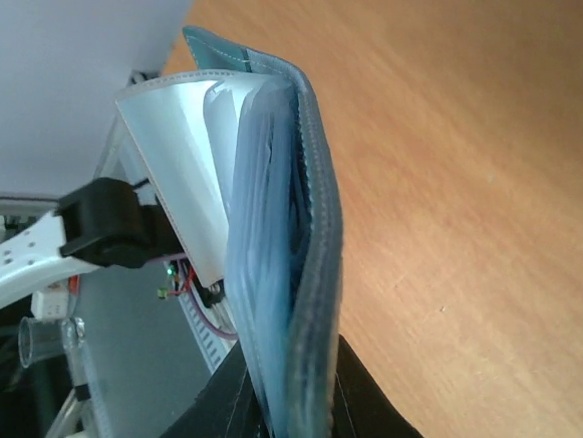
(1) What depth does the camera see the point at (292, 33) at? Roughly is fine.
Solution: 39 cm
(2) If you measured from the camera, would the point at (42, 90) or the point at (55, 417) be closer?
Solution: the point at (42, 90)
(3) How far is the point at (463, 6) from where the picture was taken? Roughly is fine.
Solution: 28 cm
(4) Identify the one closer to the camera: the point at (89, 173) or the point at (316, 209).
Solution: the point at (316, 209)
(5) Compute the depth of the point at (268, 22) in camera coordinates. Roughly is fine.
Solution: 42 cm
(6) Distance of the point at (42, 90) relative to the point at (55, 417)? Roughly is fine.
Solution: 67 cm
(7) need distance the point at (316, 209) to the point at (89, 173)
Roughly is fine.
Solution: 78 cm
